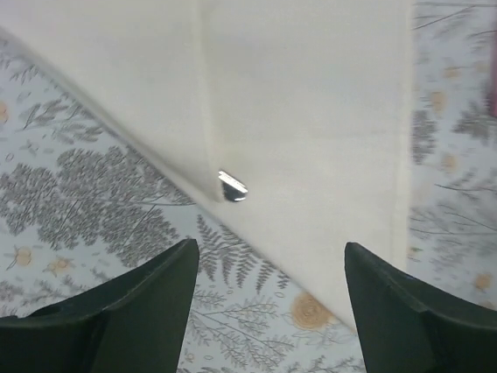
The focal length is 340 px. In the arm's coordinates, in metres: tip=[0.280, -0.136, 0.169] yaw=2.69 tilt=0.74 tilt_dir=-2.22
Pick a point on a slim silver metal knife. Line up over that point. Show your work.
Slim silver metal knife: pixel (232, 186)
Spot straight below the gripper: (240, 201)
Offset right in the image ≈ -0.007 m
Offset up in the image ≈ 0.012 m
Image right, in the arm's axes = (cos(yaw), sin(yaw)) = (cos(2.69), sin(2.69)) = (-0.900, 0.436)
Image up, in the arm's axes = (-sin(yaw), cos(yaw)) = (-0.436, -0.900)
Move = offset right × image right + offset up × image up = -0.007 × (-0.900, 0.436) + 0.012 × (-0.436, -0.900) = (0.001, -0.014) m
Target = tip + move = (0.280, -0.136) + (0.001, -0.014) = (0.281, -0.150) m
Distance to move = √(0.001² + (-0.014)²) = 0.014 m
Lined up before moving (within 0.02 m)? 0.014 < 0.02, so yes
